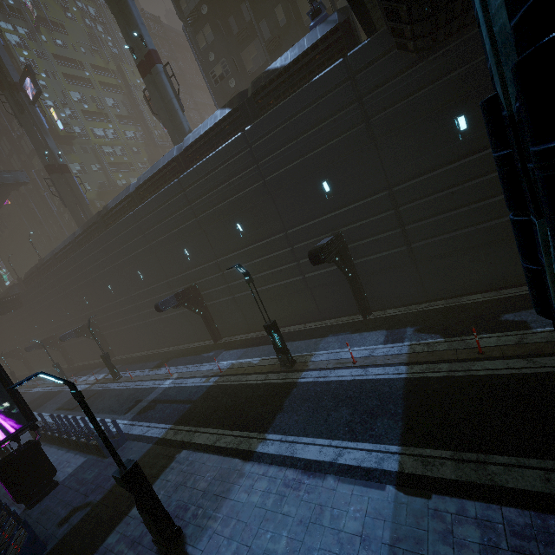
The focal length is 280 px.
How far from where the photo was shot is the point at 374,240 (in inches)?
553

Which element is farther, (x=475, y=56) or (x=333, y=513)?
(x=475, y=56)

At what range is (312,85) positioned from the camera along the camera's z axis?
505 inches

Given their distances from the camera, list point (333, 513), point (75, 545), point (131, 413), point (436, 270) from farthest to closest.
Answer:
point (131, 413) → point (436, 270) → point (75, 545) → point (333, 513)

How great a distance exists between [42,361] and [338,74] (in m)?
57.7

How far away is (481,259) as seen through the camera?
12.4 meters

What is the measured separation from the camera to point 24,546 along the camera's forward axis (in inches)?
336

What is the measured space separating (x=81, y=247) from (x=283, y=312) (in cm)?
2297

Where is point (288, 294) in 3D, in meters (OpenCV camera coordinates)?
(0.70, 1.09, 17.95)

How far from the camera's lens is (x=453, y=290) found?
13.4 m

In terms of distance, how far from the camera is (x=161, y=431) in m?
12.8

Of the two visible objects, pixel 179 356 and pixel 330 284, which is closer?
pixel 330 284

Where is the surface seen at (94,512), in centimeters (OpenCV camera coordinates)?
(-635, 815, 960)

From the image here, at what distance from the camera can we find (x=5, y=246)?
62.1 meters

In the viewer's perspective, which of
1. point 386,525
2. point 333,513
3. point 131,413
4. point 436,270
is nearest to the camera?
point 386,525

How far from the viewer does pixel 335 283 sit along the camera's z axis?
16125 millimetres

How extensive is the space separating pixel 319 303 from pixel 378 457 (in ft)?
33.9

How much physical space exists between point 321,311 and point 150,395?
11.8 meters

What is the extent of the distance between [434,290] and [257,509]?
11877 millimetres

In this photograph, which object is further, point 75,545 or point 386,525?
point 75,545

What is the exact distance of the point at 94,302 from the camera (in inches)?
1192

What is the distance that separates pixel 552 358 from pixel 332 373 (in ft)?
22.6

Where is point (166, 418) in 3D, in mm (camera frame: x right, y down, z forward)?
(-5531, 6994, 13773)
